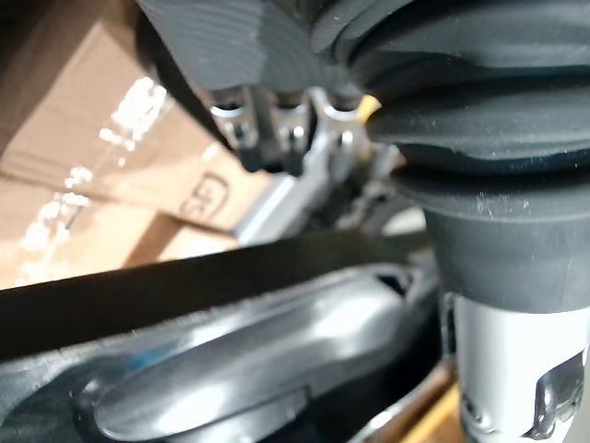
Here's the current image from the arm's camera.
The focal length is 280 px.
pixel (64, 303) z distance from camera (m) ... 0.092
pixel (477, 96)-pixel (244, 25) closer to camera ... pixel (477, 96)
pixel (531, 305) camera depth (m) ... 0.060
distance from pixel (504, 335) to pixel (65, 77) (m) ... 0.304
camera range to pixel (504, 335) (m) ... 0.070
